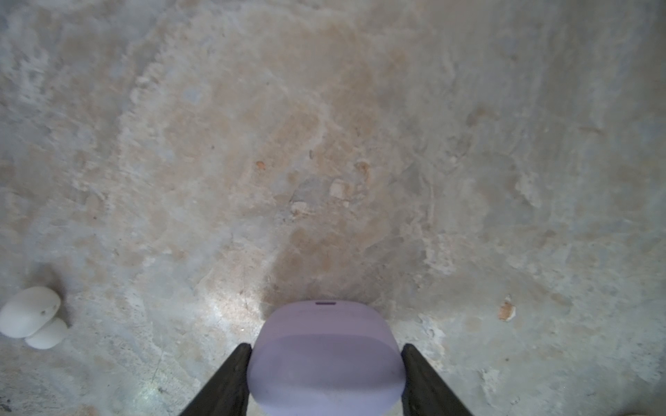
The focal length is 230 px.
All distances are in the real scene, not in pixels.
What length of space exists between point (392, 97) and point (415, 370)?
3.47 inches

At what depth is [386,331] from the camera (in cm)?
8.8

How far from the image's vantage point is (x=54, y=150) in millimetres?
89

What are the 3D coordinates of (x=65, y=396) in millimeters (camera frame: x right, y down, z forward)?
(-137, 86, 124)

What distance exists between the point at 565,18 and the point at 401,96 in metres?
0.055

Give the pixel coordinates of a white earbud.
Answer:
[30,316]

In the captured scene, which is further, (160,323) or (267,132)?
(160,323)

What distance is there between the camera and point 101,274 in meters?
0.103

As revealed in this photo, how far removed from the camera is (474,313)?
10.7 cm

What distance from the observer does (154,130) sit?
0.086 m

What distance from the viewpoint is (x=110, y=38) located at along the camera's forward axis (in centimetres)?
7.8

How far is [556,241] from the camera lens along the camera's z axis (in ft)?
0.317

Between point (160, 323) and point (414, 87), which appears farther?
point (160, 323)

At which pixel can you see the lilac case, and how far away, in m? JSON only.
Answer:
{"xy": [324, 378], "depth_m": 0.079}

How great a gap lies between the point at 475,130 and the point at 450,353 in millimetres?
95

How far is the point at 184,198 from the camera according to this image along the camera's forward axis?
3.67 inches

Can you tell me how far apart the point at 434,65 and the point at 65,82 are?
12.9 cm

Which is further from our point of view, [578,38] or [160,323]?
[160,323]

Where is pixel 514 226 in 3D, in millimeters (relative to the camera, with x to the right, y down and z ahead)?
(79, 1, 95)
